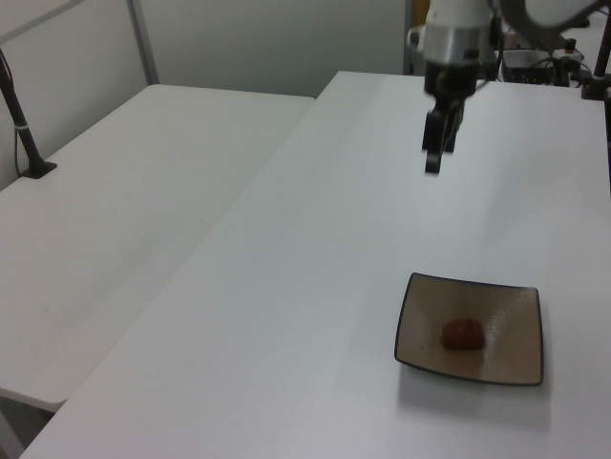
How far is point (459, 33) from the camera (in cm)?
77.9
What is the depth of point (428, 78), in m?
0.843
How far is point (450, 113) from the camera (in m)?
0.854
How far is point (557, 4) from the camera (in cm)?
66.7
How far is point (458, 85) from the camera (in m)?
0.822
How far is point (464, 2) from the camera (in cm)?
76.1
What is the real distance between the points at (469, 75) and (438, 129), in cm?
8.6
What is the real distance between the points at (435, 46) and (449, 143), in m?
0.194
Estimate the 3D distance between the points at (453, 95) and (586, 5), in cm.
20.5
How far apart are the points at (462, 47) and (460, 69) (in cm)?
3.8
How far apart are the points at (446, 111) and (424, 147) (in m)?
0.061
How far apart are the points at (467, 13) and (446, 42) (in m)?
0.044
